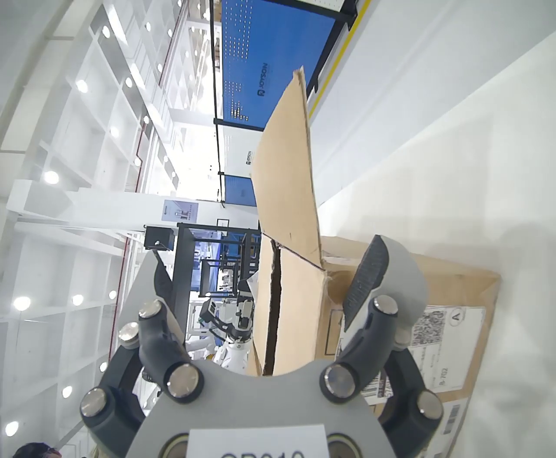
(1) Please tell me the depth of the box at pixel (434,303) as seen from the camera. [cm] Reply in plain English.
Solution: The box at pixel (434,303) lies at roughly 16.3 cm from the camera.
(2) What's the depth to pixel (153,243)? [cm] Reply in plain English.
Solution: The z-distance from the camera to pixel (153,243) is 390.0 cm.
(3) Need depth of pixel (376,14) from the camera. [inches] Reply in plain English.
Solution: In this image, the depth of pixel (376,14) is roughly 51.5 in.
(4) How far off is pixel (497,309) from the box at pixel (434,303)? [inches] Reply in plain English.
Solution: The Euclidean distance from the box at pixel (434,303) to pixel (497,309) measures 2.5 in.
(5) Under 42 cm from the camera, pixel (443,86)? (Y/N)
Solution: N
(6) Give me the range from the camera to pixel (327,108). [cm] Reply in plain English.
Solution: From the viewpoint of this photo, pixel (327,108) is 208.6 cm away.
